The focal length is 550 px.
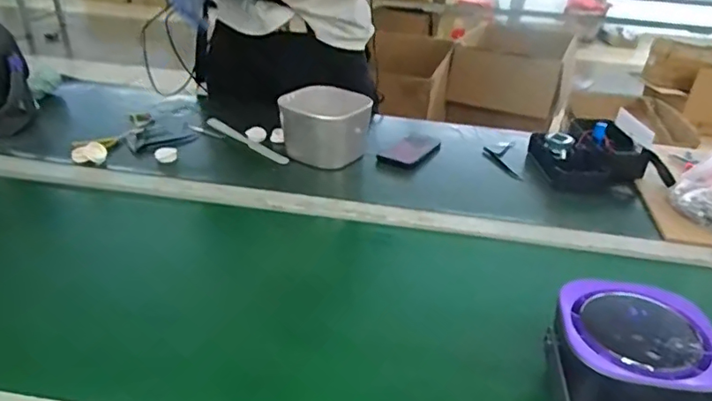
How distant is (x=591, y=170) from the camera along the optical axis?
35.38 inches

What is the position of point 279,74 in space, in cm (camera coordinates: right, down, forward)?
(-15.3, -25.3, 113.8)

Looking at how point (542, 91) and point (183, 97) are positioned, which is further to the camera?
point (542, 91)

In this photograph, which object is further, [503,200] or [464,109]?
[464,109]

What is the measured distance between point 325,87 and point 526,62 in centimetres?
122.4

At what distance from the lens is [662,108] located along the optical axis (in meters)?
2.049

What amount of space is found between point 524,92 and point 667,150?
1.041 metres

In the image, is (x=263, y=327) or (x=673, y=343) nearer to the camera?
(x=673, y=343)

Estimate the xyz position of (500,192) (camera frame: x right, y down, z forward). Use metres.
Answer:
(0.260, -0.014, 0.968)

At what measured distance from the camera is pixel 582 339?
1.574ft

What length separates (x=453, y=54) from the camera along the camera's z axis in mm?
2017

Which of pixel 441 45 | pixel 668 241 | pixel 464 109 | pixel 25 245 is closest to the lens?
pixel 668 241

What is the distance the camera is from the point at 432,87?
1.692 m

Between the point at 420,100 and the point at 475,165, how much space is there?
763mm

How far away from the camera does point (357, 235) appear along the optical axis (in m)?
1.057

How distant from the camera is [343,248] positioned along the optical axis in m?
1.054

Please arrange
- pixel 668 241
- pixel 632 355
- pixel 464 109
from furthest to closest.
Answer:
pixel 464 109 > pixel 668 241 > pixel 632 355

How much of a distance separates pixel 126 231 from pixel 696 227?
2.905ft

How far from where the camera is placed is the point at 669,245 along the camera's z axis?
0.769 meters

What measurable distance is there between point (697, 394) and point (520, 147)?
0.680 meters

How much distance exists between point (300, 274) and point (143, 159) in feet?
1.098

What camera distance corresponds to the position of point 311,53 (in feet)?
3.687

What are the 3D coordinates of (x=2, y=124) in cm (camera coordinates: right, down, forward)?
(-65.5, -14.0, 106.6)
